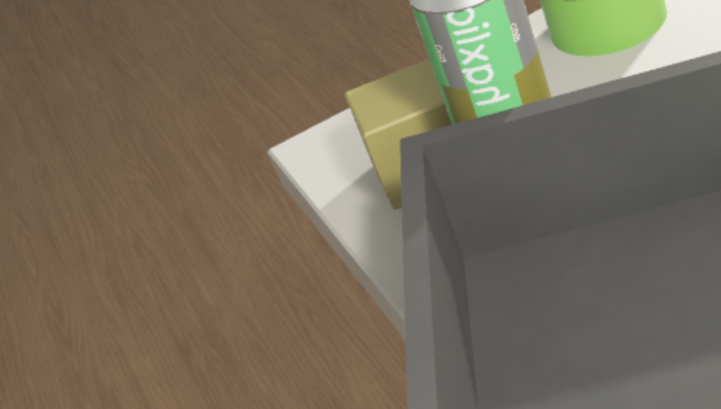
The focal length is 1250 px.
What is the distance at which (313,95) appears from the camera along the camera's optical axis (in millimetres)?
2119

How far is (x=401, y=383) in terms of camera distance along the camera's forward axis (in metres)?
1.49

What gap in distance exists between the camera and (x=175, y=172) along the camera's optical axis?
6.762 ft

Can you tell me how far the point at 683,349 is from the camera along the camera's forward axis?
0.54m

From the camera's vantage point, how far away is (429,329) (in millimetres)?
491

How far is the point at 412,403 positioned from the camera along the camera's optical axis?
46.2 cm

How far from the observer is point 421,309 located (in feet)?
1.65

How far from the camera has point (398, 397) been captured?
4.826ft

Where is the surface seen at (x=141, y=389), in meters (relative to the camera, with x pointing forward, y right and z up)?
(1.644, -0.278, -0.236)

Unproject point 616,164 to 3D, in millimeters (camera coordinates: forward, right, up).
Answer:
(603, 125, 19)

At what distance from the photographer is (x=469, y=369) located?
557 millimetres

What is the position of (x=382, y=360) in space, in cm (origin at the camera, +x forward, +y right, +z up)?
(153.1, 2.8, -18.8)
